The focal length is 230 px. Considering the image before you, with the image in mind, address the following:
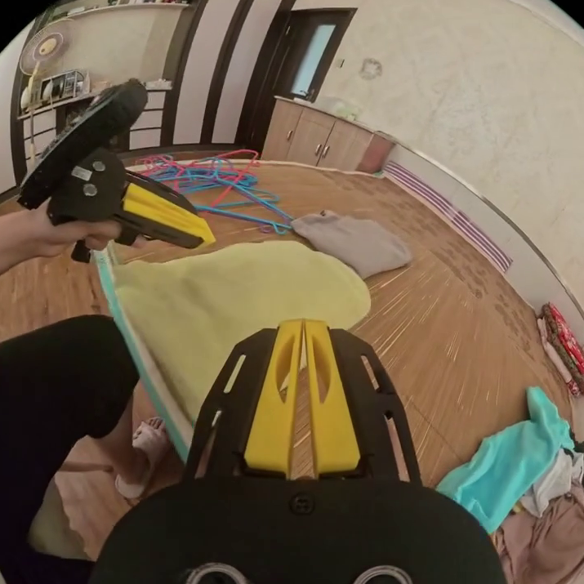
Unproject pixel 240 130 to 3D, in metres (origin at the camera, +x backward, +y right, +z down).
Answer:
(-2.910, -0.750, -2.379)

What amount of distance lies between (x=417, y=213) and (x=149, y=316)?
1666 mm

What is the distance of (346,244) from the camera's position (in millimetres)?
594

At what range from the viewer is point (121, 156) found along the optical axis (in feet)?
6.800

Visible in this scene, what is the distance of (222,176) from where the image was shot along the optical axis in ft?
2.381

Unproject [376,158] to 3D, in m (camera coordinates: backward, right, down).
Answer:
(-1.789, 0.728, -1.204)

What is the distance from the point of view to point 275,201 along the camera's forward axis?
0.739 metres

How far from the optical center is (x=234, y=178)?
731 mm

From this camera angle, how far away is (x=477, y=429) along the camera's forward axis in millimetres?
357

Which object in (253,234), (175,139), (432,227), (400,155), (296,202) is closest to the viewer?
(253,234)

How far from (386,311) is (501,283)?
1.491 m

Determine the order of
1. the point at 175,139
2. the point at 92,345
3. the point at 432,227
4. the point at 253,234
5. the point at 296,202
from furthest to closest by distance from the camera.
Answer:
1. the point at 175,139
2. the point at 432,227
3. the point at 296,202
4. the point at 253,234
5. the point at 92,345

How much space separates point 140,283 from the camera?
33.5 centimetres

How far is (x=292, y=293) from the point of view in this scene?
0.395m

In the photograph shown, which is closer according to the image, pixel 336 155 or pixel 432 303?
pixel 432 303

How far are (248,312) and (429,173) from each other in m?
2.114

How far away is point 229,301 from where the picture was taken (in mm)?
350

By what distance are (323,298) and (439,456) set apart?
0.366 m

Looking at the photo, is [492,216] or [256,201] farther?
[492,216]

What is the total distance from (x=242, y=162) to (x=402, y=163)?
5.172 ft

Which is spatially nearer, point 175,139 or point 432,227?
point 432,227

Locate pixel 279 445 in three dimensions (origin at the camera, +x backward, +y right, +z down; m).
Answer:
(-0.058, -0.004, 0.045)

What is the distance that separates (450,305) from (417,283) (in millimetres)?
155
